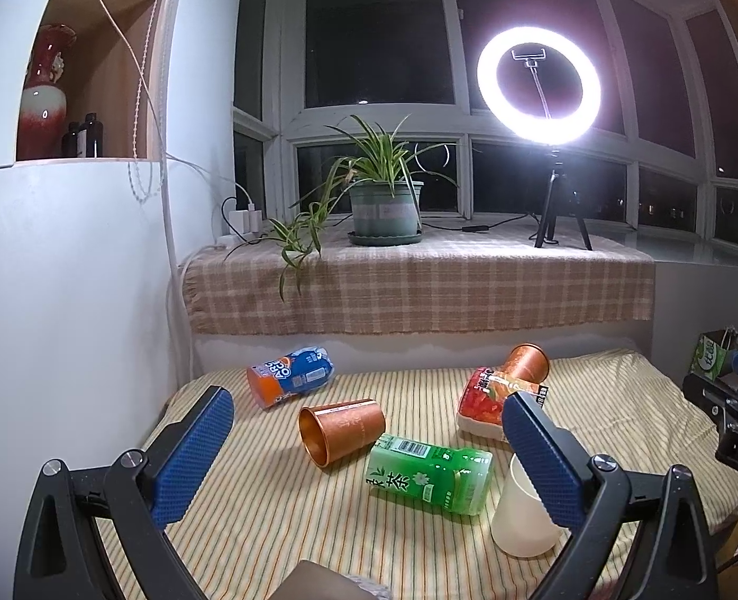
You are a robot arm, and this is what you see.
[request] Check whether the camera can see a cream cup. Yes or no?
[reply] Yes.
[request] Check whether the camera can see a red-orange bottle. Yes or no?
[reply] Yes.
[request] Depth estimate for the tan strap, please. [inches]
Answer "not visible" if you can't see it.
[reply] not visible
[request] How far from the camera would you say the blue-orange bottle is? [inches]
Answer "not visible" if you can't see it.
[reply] 17.3
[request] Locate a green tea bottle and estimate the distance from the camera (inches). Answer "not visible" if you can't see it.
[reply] (430,475), 10.0 in
